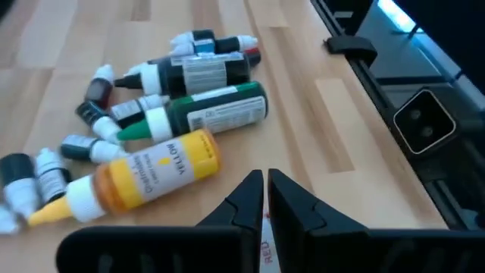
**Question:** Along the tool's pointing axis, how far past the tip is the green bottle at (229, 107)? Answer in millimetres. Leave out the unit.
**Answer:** 95

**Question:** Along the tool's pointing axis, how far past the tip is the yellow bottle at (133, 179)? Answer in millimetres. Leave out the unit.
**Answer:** 37

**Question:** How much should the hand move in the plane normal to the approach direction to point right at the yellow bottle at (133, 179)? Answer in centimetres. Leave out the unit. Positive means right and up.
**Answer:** (-7.9, -2.0)

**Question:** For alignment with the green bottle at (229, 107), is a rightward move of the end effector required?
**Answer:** nope

